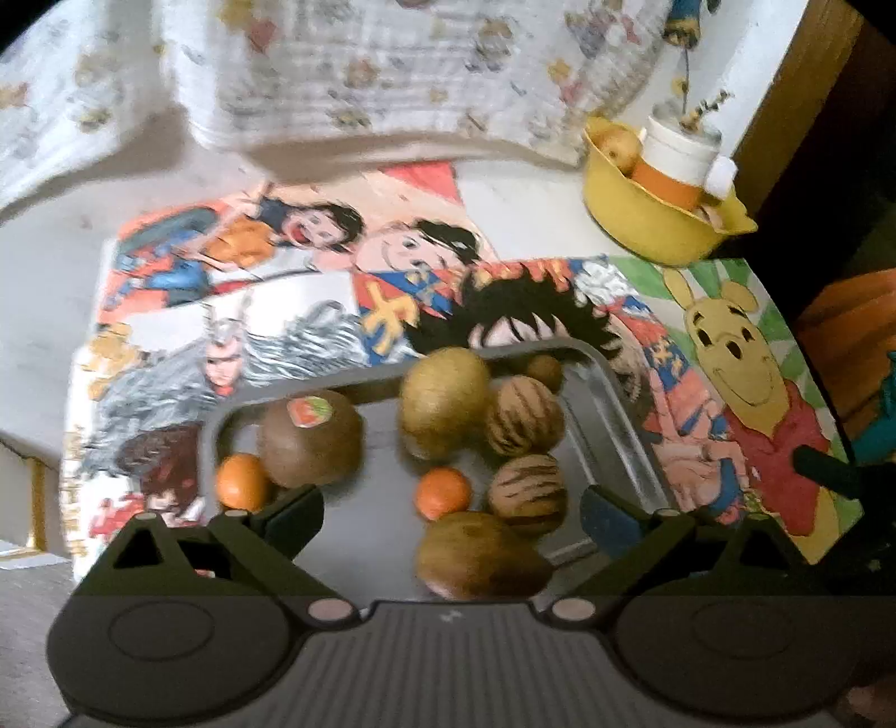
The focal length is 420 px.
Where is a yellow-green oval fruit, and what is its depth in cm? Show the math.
Location: (443, 401)
Endpoints: (399, 406), (490, 406)
Size in pixels = 490 - 399 = 91 px
Physical size ≈ 5.5 cm
Distance from the camera = focal length * physical size / size in pixels = 420 * 5.5 / 91 = 25.4 cm
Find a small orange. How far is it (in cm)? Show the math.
Location: (443, 493)
Endpoints: (414, 501), (470, 483)
Size in pixels = sqrt((470 - 414)^2 + (501 - 483)^2) = 59 px
Physical size ≈ 3.5 cm
Distance from the camera = focal length * physical size / size in pixels = 420 * 3.5 / 59 = 24.9 cm
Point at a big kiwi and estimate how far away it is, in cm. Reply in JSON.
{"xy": [311, 437], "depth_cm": 21.7}
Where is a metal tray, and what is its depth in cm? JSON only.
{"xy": [628, 426], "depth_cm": 29.4}
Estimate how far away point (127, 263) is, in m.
0.298
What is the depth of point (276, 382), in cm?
27.6
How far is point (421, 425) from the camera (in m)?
0.242
